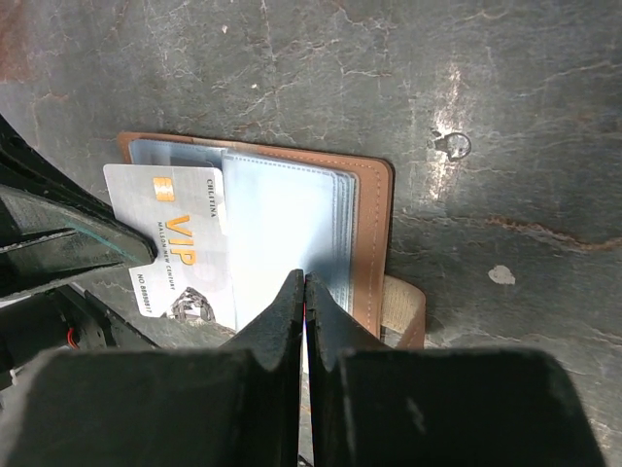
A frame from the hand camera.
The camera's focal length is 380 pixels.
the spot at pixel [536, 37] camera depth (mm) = 90
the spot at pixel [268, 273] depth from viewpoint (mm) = 170
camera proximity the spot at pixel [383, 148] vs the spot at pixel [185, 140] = spot at pixel [383, 148]
